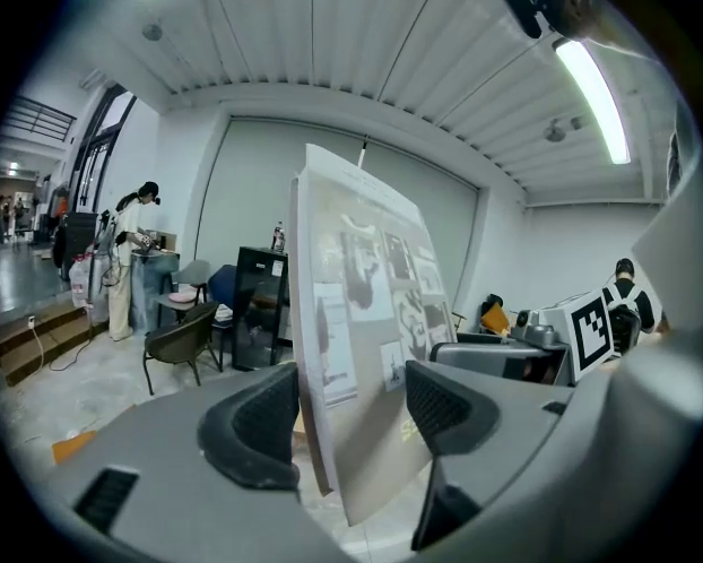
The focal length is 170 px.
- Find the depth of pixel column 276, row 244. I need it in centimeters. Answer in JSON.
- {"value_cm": 113.6}
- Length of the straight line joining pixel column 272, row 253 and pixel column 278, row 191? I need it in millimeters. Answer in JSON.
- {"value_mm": 951}
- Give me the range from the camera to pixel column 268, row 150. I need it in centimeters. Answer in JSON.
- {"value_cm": 146.9}
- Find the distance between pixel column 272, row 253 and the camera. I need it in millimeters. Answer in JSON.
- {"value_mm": 1070}
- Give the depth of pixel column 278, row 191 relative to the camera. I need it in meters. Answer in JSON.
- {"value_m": 1.588}
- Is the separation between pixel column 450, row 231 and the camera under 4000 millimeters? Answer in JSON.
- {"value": true}
